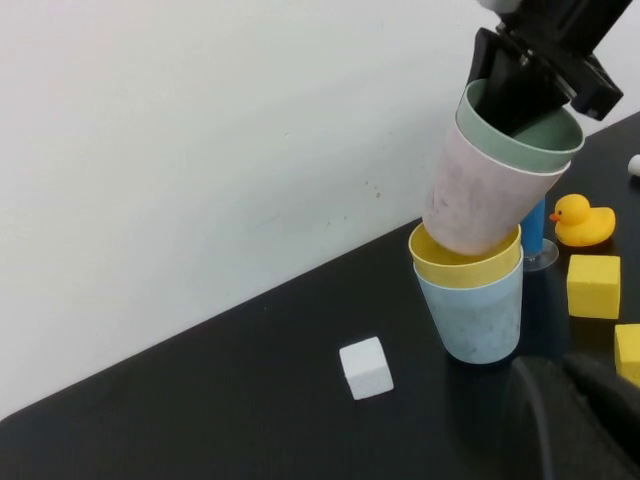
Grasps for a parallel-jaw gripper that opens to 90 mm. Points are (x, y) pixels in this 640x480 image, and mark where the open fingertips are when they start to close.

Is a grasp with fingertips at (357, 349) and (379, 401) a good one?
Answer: Yes

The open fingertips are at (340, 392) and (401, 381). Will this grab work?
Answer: Yes

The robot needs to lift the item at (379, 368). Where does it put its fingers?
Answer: [[334, 382], [401, 365]]

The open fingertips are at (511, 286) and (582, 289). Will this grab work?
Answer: No

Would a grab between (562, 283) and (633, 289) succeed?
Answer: Yes

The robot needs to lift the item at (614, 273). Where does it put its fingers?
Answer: [[557, 296], [635, 300]]

